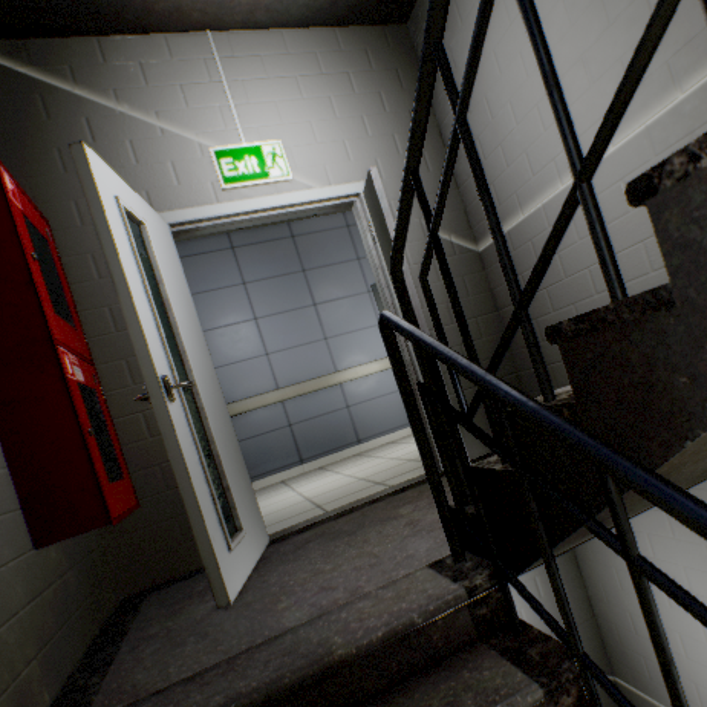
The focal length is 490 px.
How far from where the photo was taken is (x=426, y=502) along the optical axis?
2.71 meters

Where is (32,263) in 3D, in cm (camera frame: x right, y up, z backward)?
(-133, 36, -222)

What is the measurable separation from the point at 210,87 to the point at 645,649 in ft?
15.9

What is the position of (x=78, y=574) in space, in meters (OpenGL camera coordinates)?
(-1.28, -1.05, -2.34)

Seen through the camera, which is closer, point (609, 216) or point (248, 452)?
point (609, 216)

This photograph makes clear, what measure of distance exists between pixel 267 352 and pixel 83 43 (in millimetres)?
3766

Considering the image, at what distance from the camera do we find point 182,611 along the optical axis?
7.29 feet

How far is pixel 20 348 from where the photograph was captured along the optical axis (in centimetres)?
212

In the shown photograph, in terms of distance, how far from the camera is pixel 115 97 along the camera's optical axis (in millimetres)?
3352

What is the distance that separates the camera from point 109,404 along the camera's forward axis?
3008 mm

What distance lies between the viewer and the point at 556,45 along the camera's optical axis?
8.83 feet

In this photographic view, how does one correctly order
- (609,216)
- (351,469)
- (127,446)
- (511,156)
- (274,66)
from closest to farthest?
1. (609,216)
2. (127,446)
3. (511,156)
4. (274,66)
5. (351,469)

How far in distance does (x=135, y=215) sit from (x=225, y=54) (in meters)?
1.69

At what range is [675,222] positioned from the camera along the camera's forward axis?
723 mm

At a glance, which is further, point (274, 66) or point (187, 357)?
point (274, 66)

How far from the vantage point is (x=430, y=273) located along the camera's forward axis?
369cm

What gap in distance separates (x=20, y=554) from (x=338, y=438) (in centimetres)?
485

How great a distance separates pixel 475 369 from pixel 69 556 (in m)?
2.14

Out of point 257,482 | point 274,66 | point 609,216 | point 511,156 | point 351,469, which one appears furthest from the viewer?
point 257,482

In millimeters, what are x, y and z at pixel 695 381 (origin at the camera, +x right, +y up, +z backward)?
(553, -47, -745)

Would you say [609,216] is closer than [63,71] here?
Yes

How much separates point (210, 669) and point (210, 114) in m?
3.28

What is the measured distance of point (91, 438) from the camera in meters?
2.17
